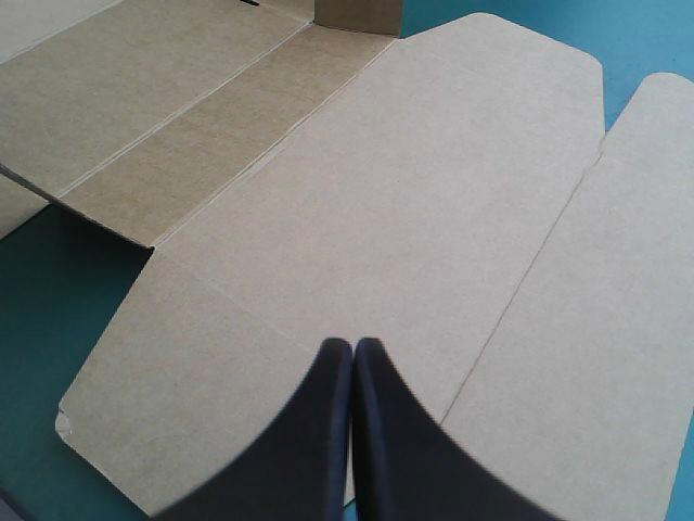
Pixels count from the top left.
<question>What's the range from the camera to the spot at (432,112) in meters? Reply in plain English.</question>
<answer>Somewhere near 0.415 meters.</answer>
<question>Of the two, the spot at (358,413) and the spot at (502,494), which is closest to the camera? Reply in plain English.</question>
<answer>The spot at (502,494) is in front.</answer>
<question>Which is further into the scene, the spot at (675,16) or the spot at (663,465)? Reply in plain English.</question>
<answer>The more distant is the spot at (675,16).</answer>
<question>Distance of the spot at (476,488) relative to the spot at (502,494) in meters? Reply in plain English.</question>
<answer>I'd say 0.003 meters.</answer>
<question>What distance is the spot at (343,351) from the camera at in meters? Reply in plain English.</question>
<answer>Depth: 0.110 meters.</answer>
